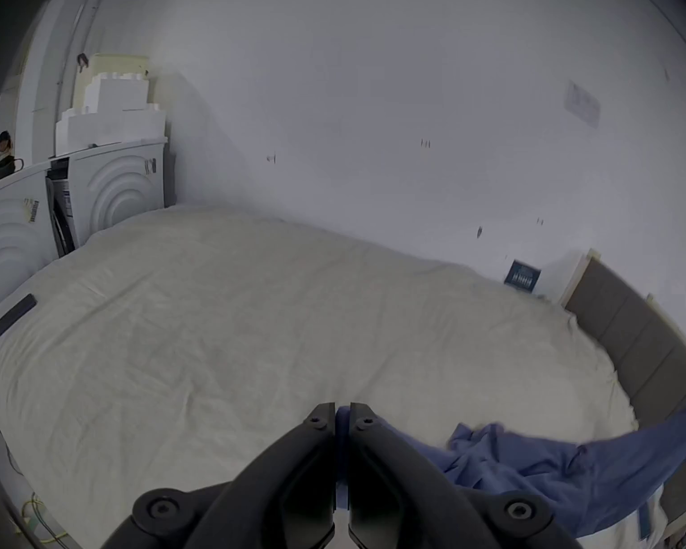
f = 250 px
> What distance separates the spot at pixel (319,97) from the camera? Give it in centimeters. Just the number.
89.3
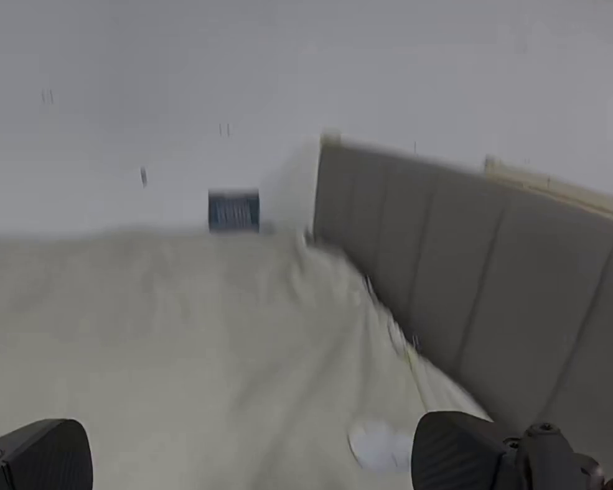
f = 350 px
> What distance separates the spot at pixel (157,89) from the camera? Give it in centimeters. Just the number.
99.4
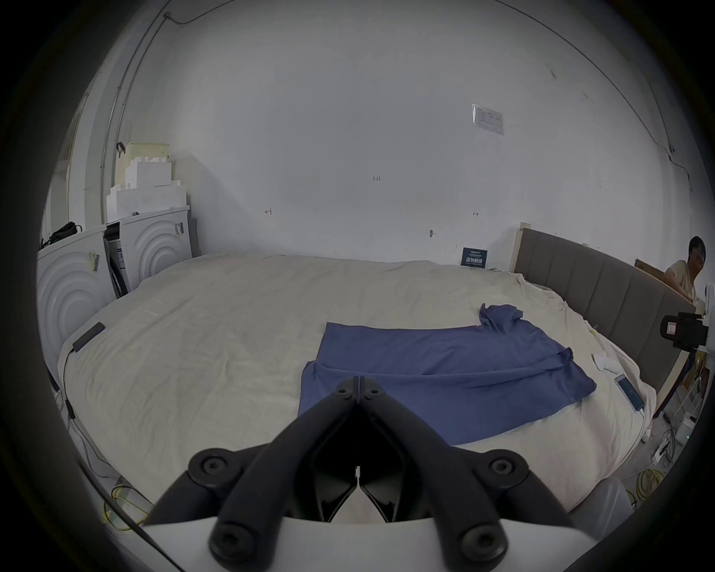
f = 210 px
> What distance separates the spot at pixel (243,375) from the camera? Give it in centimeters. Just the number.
34.2
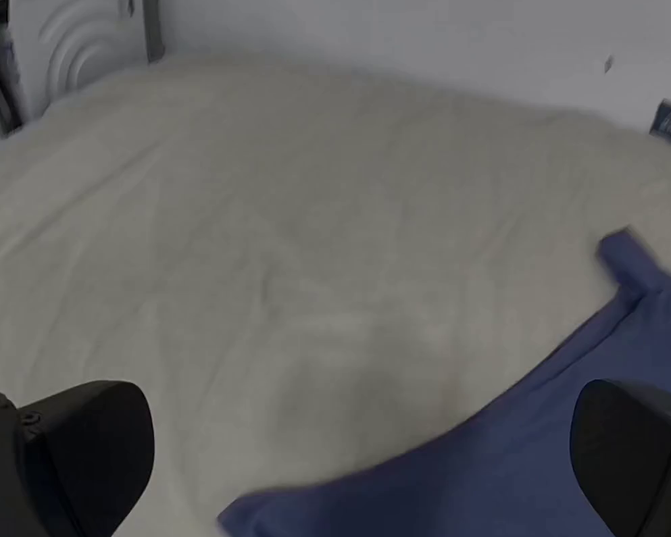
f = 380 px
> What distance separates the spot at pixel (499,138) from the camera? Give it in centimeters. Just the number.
71.1
